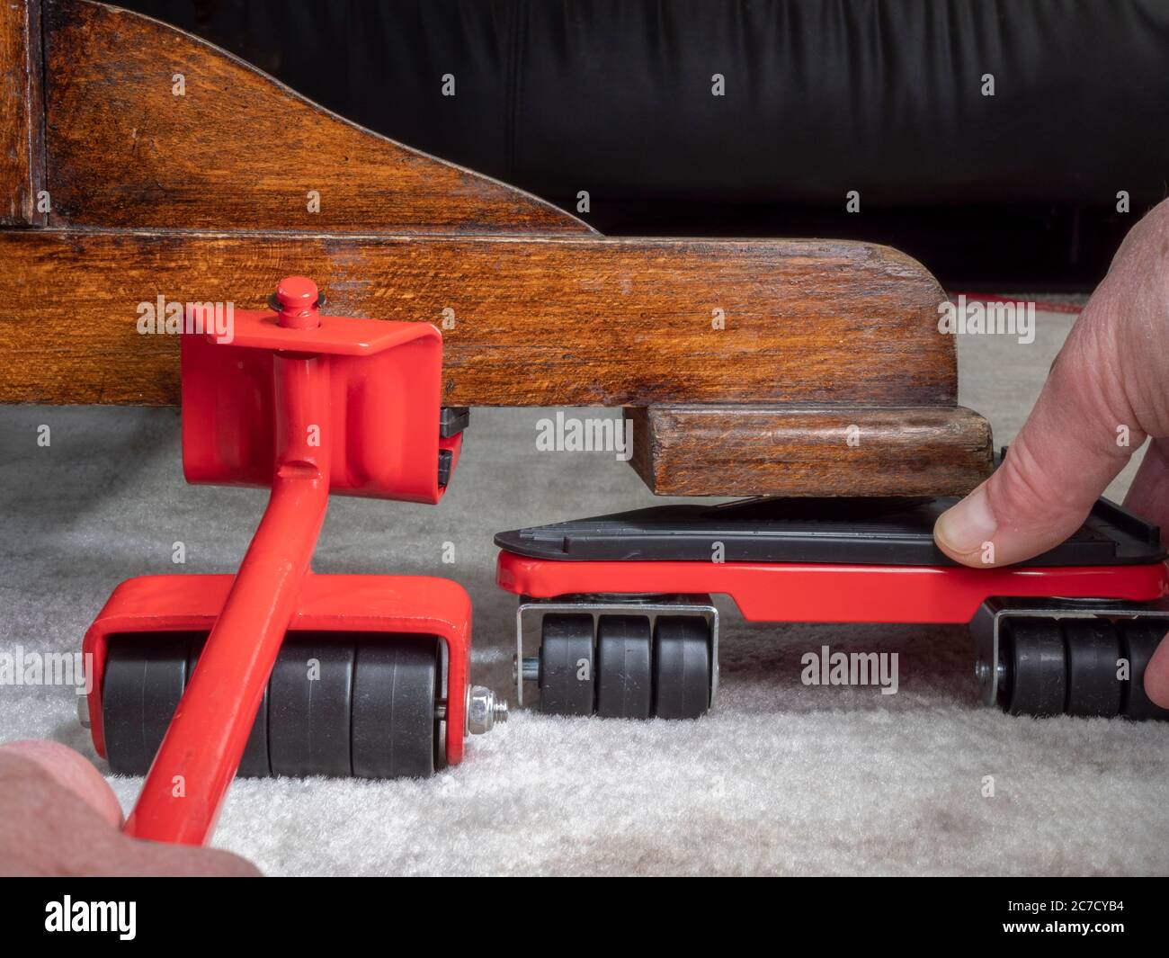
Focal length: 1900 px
I want to know how far the red furniture lifting tool is from the camera.
=> It's 0.437m away.
I want to know how far the black rubber wheel near column 396, row 707 is from the camera.
=> It's 0.416m away.
I want to know how far the spot at column 307, row 331 is from the camera.
=> It's 0.424m away.
I want to know how far the spot at column 816, row 715 is from the camera.
=> It's 0.458m away.
I want to know how far the spot at column 668, row 723 is from the camera.
=> It's 0.452m away.
I want to know how far the spot at column 1109, row 657 is from the camera.
=> It's 0.451m away.
